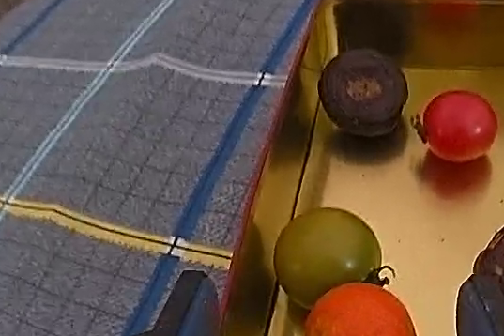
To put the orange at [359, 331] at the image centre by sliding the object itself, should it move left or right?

left

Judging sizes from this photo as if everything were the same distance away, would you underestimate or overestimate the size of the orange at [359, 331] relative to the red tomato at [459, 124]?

overestimate

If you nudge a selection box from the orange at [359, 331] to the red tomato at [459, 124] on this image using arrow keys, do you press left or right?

right

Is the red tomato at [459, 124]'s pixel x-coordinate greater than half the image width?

yes

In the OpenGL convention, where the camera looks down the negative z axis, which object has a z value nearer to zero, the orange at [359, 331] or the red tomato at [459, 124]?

the orange

